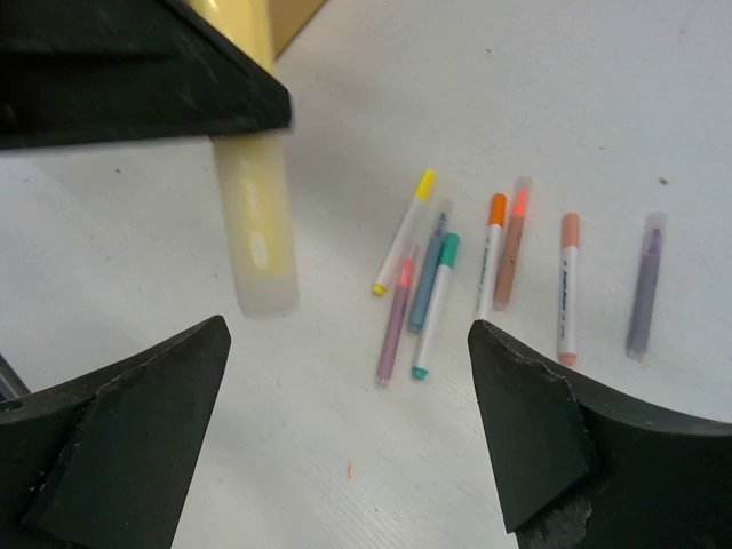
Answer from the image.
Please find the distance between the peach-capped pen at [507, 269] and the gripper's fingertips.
Roughly 24.0 cm.
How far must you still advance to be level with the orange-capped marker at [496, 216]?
Roughly 19.6 cm.
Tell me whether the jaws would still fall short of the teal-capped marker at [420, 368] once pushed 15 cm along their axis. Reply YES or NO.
NO.
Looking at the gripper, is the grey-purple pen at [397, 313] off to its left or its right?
Right.
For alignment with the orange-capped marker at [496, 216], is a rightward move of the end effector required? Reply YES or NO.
YES.
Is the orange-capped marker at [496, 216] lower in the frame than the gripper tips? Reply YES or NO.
NO.
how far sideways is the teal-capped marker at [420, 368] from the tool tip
Right: 4.7 cm.
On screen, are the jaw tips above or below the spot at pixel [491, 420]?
Above.
